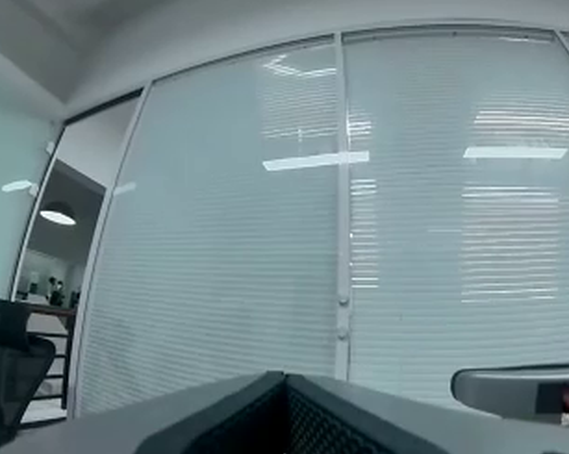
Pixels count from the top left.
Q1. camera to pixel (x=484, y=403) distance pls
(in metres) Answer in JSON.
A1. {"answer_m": 0.132}

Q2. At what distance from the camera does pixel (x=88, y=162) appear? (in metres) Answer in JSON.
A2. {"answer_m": 2.032}

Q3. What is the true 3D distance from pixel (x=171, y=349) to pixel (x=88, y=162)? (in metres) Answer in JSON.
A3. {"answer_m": 1.951}

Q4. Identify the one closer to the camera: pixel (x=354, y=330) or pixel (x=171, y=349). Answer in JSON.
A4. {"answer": "pixel (x=354, y=330)"}

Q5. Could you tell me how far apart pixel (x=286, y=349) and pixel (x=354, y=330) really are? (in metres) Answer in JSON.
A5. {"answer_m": 0.208}

